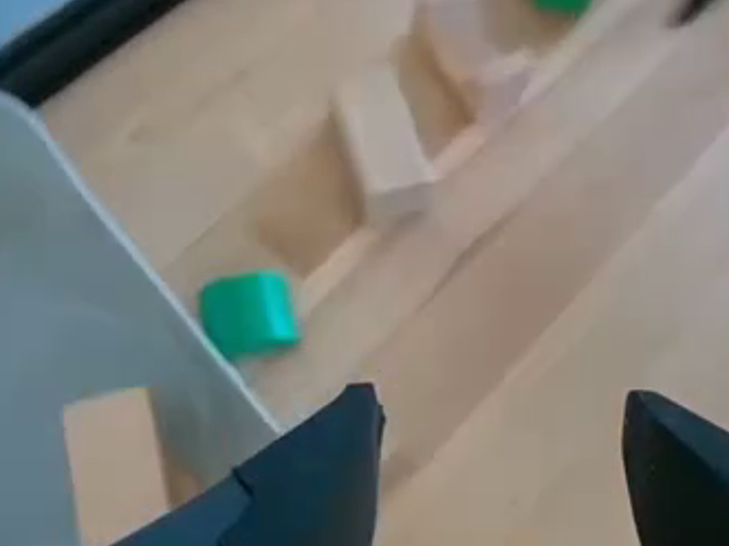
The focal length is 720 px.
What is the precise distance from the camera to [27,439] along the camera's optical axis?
29.3cm

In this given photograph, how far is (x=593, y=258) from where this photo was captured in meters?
0.331

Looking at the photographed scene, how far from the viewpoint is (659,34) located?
14.98 inches

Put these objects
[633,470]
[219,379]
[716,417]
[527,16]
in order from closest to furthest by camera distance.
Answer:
[633,470] → [219,379] → [716,417] → [527,16]

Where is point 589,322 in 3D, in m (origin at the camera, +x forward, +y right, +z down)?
(0.319, 0.104, 0.023)

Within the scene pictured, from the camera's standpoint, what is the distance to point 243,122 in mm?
352

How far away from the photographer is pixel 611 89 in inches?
14.43

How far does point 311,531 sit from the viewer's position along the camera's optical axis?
0.068m

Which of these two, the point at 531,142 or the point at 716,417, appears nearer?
the point at 716,417

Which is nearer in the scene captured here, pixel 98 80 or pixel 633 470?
pixel 633 470

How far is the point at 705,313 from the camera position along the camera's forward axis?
0.323 meters

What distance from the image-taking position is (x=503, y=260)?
0.329 meters

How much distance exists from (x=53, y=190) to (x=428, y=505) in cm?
19.2

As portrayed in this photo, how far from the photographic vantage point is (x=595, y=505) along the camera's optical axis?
290mm

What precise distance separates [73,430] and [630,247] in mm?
250

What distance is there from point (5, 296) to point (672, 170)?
0.314m

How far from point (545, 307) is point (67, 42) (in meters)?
0.251

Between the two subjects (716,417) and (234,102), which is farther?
(234,102)

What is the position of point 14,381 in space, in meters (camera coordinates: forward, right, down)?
(0.301, -0.140, 0.044)

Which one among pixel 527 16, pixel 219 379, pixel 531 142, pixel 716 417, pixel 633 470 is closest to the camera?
pixel 633 470

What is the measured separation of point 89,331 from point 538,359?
0.631 feet

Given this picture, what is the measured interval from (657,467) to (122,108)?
32.2 centimetres

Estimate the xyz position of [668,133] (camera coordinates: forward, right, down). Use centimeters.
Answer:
(35.8, 15.8, -7.3)
